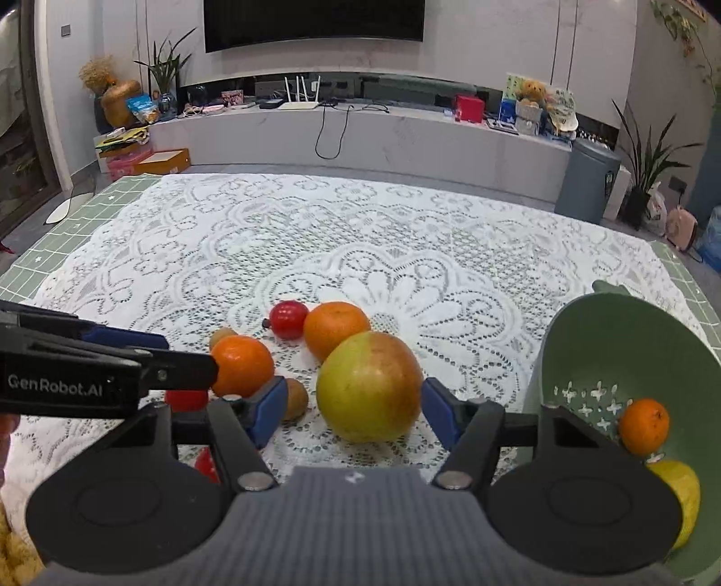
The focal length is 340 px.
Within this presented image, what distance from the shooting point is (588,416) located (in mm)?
207

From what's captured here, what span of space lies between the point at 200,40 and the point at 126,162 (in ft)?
2.891

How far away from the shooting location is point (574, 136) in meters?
1.342

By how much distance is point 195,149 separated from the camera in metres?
1.704

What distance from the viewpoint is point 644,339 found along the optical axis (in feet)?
0.618

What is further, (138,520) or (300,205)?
(300,205)

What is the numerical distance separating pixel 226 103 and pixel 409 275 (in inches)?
78.76

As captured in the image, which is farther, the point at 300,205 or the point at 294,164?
the point at 294,164

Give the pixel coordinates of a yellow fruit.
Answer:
(680, 496)

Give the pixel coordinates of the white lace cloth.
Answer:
(315, 234)

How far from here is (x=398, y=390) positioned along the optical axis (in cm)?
16.8

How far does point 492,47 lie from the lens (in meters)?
1.249

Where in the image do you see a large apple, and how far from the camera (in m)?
(369,387), 0.167 m

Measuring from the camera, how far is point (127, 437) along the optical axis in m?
0.066

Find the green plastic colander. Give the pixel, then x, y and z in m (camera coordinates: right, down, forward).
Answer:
(599,342), at (0.182, 0.029, 0.204)

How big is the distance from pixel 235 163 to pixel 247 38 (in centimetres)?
76.0

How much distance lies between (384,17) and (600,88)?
1.223 meters

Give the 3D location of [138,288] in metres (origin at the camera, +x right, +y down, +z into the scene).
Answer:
(-0.232, -0.016, 0.306)

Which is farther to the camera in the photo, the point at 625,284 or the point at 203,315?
the point at 625,284

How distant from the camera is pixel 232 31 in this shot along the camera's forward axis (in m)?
1.328

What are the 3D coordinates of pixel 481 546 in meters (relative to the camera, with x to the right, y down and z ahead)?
(0.019, 0.036, 0.038)
